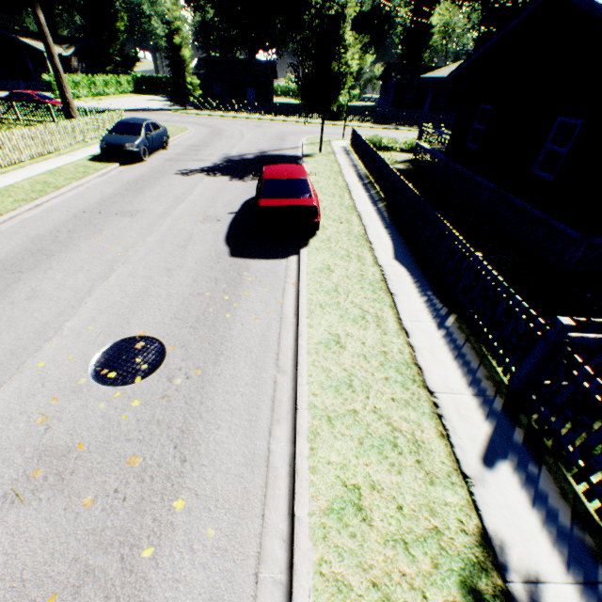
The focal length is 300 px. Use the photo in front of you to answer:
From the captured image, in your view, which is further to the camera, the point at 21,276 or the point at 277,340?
the point at 21,276

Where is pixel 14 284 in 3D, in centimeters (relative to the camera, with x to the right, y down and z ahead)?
(-620, -36, 651)

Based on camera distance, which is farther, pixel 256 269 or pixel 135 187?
pixel 135 187

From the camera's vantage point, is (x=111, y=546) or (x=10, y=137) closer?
(x=111, y=546)

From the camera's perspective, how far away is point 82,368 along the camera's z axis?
486 cm

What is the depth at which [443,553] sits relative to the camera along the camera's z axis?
3.14m

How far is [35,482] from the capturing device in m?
3.52

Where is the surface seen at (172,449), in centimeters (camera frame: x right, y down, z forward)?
(-168, 193, 393)

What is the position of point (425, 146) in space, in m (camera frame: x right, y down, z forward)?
(7.72, -9.59, 18.66)

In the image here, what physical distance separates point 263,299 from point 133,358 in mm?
2759

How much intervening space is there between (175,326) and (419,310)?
5.04m

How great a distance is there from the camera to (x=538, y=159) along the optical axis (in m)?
9.74

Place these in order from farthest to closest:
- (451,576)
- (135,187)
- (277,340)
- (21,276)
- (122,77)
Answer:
1. (122,77)
2. (135,187)
3. (21,276)
4. (277,340)
5. (451,576)

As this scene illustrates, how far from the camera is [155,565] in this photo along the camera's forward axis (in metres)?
3.00

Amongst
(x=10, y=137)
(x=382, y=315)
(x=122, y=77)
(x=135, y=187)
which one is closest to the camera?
(x=382, y=315)

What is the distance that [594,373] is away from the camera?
4699 millimetres

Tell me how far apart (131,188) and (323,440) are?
40.7ft

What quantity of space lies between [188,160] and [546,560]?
18811 millimetres

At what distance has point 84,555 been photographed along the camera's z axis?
303cm

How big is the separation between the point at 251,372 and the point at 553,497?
4305 mm

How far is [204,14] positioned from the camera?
194ft

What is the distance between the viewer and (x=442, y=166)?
16.3 m

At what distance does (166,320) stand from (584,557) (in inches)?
263
